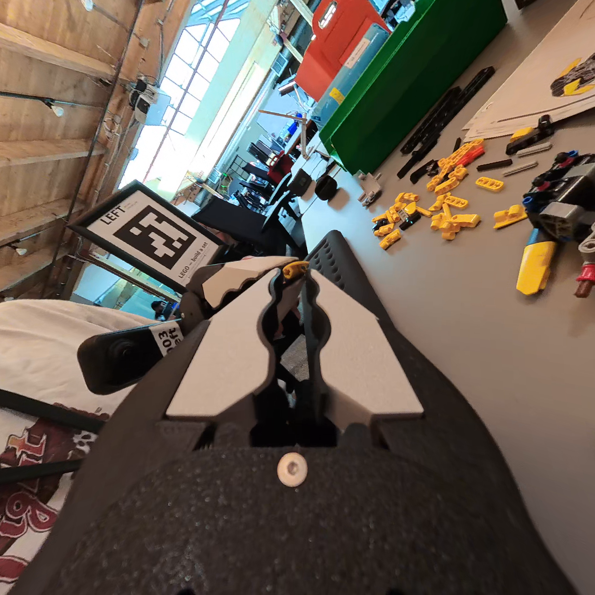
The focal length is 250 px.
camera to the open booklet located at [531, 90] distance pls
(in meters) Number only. 0.243
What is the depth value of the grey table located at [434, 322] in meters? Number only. 0.194
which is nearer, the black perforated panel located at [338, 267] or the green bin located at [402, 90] black perforated panel
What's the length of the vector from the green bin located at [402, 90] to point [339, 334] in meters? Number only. 0.479
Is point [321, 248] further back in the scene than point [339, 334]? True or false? True
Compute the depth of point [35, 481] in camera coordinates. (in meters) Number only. 0.192
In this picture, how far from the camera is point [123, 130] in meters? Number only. 4.091
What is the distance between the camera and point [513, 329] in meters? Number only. 0.149
